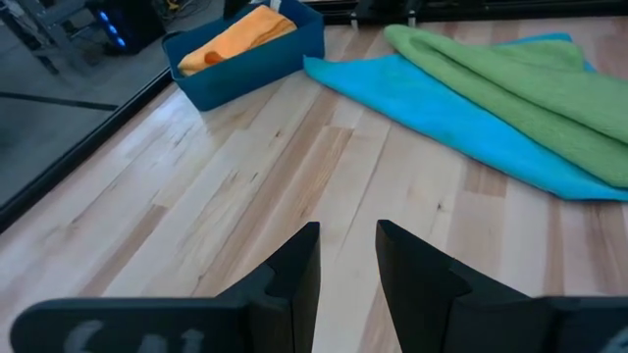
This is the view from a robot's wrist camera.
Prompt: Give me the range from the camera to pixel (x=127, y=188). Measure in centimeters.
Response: The camera is 42.8 cm from pixel (x=127, y=188).

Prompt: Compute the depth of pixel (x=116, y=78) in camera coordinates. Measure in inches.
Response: That's 108.8 in.

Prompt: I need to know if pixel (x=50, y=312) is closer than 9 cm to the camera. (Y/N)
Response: Y.

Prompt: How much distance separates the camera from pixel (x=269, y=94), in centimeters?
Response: Depth: 51.1 cm.

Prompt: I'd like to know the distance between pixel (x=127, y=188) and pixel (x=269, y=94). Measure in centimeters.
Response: I get 24.9 cm.

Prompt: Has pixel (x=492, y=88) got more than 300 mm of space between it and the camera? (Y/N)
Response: Y.

